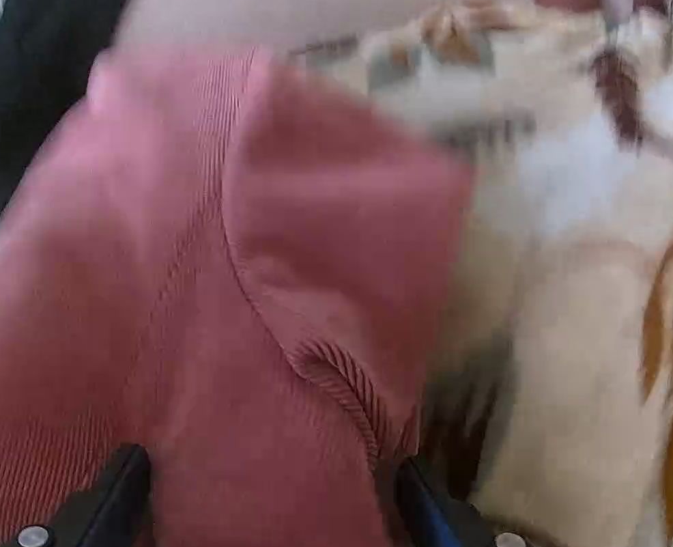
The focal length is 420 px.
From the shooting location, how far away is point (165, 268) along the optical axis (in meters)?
0.129

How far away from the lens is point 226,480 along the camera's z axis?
93mm

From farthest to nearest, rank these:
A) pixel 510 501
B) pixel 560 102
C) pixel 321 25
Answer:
1. pixel 321 25
2. pixel 560 102
3. pixel 510 501

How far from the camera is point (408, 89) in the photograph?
305mm

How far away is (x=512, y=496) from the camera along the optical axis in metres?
0.102

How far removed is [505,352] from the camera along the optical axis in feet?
0.445

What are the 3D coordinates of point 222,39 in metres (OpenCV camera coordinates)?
(-0.111, -0.263, 0.399)

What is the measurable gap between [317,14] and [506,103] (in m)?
0.236

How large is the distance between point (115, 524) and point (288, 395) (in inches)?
2.16

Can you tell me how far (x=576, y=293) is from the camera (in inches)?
5.52

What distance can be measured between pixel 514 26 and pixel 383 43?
13.0 centimetres

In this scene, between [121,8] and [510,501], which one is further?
[121,8]

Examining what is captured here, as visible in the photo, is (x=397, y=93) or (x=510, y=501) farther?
(x=397, y=93)

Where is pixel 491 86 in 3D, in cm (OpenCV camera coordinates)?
(12.0, -14.4, 28.1)

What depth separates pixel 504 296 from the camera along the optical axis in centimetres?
15.2

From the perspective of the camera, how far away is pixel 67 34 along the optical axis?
1.252 feet

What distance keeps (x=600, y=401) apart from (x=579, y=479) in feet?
0.087

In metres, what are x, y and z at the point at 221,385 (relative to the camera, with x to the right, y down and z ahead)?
(-0.031, 0.030, 0.108)

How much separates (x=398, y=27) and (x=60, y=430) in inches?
16.95

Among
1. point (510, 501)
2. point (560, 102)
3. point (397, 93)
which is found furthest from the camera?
point (397, 93)

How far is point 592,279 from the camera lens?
142mm

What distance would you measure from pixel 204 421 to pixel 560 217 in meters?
0.166

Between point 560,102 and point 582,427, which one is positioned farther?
point 560,102
